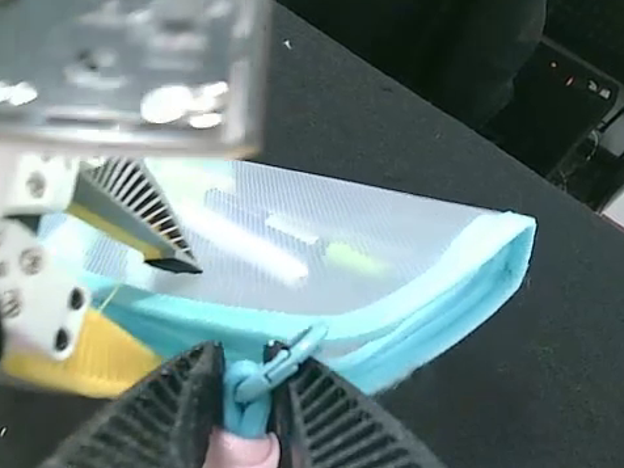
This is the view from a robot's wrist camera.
farther from camera: the spot at pixel (331, 64) or the spot at pixel (213, 236)? Answer in a sentence.

Ranking the spot at pixel (331, 64) and the spot at pixel (213, 236) by depth, the farther comes out as the spot at pixel (331, 64).

farther from camera: the spot at pixel (380, 42) or the spot at pixel (298, 150)? Answer in a sentence.

Ranking the spot at pixel (380, 42) and the spot at pixel (298, 150) by depth, the farther comes out as the spot at pixel (380, 42).

farther from camera: the spot at pixel (161, 388) or the spot at pixel (497, 409)? Answer in a sentence.

Ranking the spot at pixel (161, 388) and the spot at pixel (497, 409) by depth, the farther comes out as the spot at pixel (497, 409).

Given 0.2 meters, is the spot at pixel (324, 387) nearer the camera than that? True or false?

True.

How much is the distance from the spot at pixel (161, 388) to the spot at pixel (298, 150) (metres)? Answer in a sentence.

The estimated distance from the spot at pixel (298, 150) to the spot at pixel (161, 388) is 0.284 meters.

